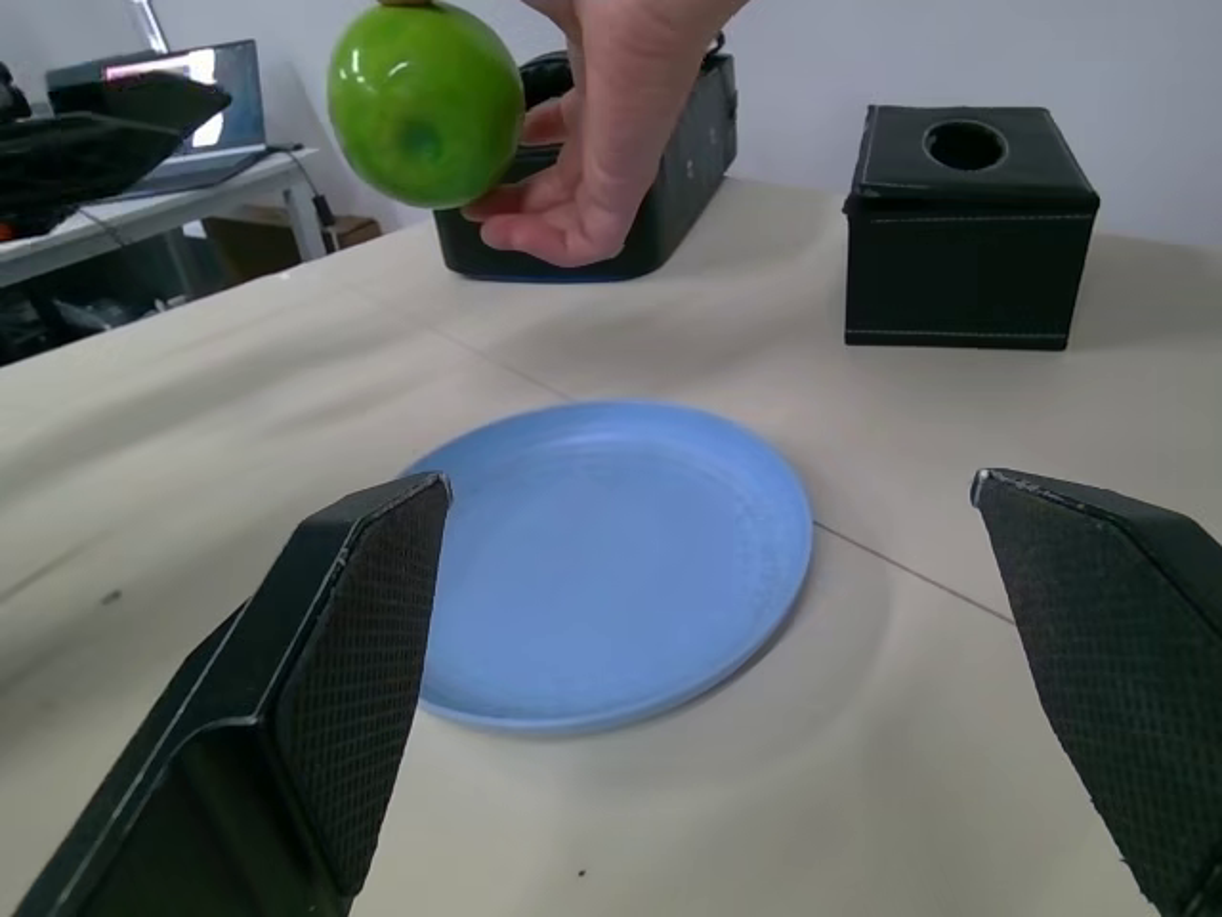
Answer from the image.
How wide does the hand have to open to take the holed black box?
0.117 m

